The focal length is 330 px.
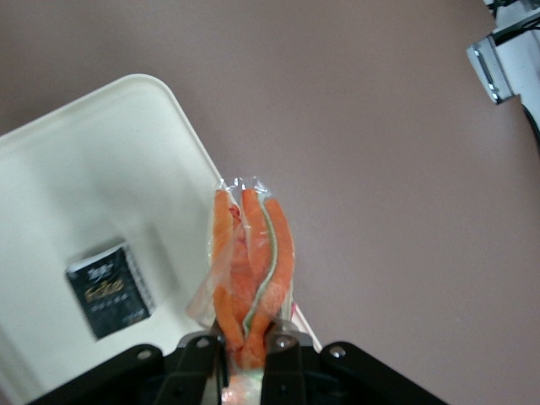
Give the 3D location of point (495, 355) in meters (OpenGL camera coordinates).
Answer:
(0.278, -0.191, -0.403)

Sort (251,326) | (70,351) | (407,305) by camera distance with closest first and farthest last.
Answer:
(251,326) → (70,351) → (407,305)

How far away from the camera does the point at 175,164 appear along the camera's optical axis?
33.0 cm

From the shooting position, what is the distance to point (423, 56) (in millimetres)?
381

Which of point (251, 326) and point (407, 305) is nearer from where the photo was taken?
point (251, 326)

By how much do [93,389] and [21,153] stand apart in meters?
0.30

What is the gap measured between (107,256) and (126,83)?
0.17m

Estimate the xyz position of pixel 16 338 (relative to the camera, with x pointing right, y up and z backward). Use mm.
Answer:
(-243, -129, -305)

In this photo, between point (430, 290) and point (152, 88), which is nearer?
point (152, 88)

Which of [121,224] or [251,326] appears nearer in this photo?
[251,326]

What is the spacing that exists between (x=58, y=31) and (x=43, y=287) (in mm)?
247

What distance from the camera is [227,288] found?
13.9 centimetres

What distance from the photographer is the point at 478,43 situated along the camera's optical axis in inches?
15.30

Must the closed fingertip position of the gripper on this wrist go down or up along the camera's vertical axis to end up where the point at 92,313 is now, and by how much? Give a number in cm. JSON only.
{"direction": "down", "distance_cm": 4.7}

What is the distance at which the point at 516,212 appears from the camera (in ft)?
1.33

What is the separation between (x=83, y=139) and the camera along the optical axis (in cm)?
31.4

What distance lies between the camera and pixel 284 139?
352 mm

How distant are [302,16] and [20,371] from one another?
45.8 centimetres

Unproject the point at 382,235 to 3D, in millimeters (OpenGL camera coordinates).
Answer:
(125, -38, -374)

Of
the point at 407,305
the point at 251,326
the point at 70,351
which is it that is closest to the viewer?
the point at 251,326

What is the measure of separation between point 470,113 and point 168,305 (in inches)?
16.23

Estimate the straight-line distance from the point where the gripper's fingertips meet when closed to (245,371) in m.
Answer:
0.04

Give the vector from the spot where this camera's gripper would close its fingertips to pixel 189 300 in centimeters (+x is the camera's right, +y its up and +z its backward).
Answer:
(-7.7, -4.7, -17.8)

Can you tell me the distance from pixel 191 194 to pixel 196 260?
6.8 cm

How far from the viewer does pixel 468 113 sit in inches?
15.43

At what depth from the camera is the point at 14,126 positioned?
30.6 cm

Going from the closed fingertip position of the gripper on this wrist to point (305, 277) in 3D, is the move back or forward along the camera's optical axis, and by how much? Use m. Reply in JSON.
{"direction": "forward", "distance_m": 0.203}
